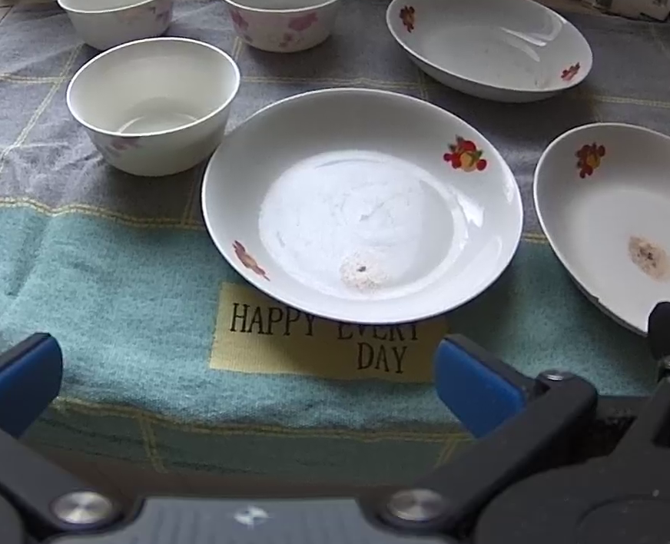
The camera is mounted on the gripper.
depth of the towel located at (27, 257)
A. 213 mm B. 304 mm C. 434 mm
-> B
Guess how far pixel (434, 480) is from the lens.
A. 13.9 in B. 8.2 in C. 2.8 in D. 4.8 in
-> C
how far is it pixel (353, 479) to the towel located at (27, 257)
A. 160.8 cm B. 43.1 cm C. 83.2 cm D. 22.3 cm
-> D
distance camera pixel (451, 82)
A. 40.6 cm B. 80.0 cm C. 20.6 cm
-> A
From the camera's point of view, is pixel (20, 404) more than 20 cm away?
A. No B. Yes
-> A
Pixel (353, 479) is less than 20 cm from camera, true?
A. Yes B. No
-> B
